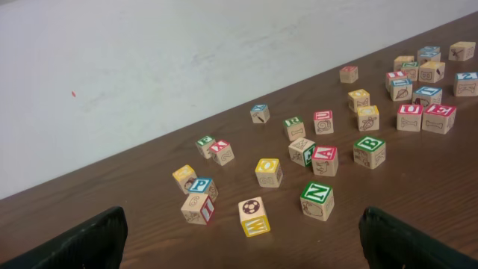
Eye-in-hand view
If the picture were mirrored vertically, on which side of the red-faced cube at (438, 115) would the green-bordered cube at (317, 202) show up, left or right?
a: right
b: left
b
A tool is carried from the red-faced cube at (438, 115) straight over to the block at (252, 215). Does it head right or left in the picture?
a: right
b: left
b
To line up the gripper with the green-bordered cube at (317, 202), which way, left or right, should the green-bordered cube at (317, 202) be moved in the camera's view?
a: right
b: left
b
